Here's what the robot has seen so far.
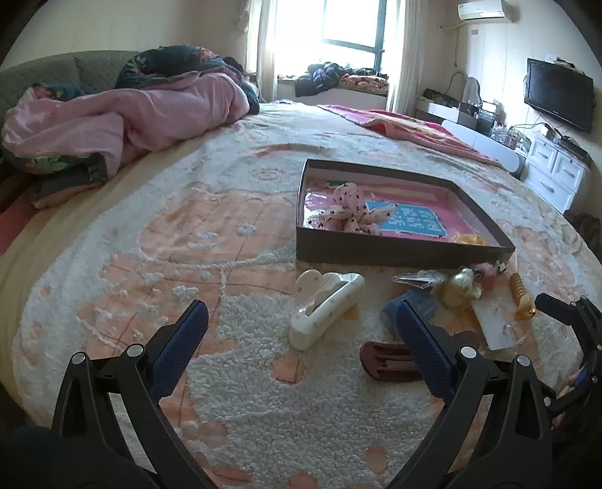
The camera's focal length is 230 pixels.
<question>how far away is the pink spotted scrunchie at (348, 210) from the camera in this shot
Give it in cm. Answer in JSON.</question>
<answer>{"result_cm": 26.3}</answer>
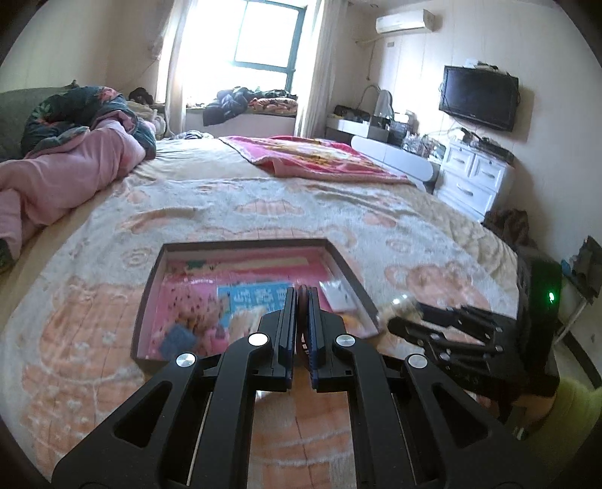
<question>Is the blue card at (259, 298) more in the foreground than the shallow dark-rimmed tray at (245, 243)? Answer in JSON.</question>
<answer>{"result": true}</answer>
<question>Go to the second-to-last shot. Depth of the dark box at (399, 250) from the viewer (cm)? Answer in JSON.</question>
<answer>{"result_cm": 22.0}</answer>
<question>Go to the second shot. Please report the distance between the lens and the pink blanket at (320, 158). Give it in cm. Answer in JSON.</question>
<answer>{"result_cm": 112.7}</answer>
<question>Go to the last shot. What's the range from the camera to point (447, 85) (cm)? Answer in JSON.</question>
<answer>{"result_cm": 144.2}</answer>
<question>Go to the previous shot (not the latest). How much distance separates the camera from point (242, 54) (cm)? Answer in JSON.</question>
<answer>{"result_cm": 194.3}</answer>
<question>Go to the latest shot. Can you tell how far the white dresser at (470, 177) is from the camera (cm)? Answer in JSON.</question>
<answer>{"result_cm": 128.9}</answer>
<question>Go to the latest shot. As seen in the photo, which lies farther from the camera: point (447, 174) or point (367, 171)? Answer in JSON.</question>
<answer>{"result": "point (447, 174)"}</answer>
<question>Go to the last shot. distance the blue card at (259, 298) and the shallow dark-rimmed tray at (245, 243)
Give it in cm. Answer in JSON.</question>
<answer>{"result_cm": 11.0}</answer>
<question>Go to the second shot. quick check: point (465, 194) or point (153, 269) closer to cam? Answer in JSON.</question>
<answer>{"result": "point (153, 269)"}</answer>
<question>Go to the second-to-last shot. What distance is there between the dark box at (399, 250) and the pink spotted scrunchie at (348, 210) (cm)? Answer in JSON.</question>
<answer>{"result_cm": 7.6}</answer>
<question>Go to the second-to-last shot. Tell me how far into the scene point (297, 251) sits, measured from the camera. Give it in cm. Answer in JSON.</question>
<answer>{"result_cm": 23.1}</answer>
